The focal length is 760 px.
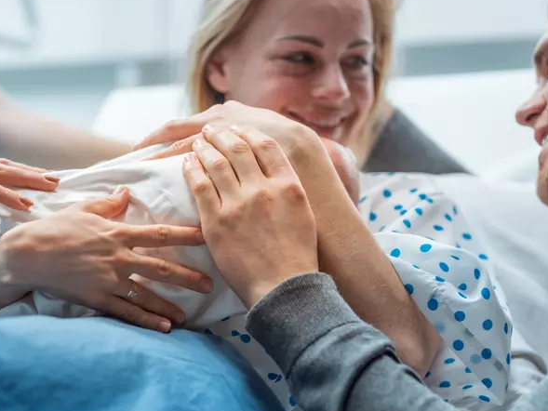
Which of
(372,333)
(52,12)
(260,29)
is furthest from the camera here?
(52,12)

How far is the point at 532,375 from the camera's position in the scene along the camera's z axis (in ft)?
3.76

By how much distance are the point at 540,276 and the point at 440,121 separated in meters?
0.68

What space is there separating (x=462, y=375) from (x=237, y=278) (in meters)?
0.36

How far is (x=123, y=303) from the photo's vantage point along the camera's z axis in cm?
90

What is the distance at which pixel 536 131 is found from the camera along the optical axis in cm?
117

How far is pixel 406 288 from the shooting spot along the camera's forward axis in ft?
3.24

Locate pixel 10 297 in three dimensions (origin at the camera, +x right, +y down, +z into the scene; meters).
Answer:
(-0.32, 0.11, 0.94)

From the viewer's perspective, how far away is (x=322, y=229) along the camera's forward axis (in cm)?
98

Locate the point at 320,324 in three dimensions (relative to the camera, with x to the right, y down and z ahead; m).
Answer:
(0.05, 0.12, 0.79)

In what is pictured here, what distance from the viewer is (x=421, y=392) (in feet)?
2.43

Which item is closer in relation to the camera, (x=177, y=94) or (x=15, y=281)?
(x=15, y=281)

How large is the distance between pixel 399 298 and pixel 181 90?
1243mm

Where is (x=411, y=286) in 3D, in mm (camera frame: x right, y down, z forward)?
(177, 105, 970)

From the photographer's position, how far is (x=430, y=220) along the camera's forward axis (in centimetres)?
119

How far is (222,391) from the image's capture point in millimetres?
794

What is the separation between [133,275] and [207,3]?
812 mm

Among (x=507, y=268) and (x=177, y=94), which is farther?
(x=177, y=94)

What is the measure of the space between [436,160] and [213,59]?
0.60 m

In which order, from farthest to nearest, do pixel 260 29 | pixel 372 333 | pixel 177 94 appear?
pixel 177 94
pixel 260 29
pixel 372 333

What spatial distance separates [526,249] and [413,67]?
126cm

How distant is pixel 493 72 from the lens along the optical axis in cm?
251

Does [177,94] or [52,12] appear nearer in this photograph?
[177,94]
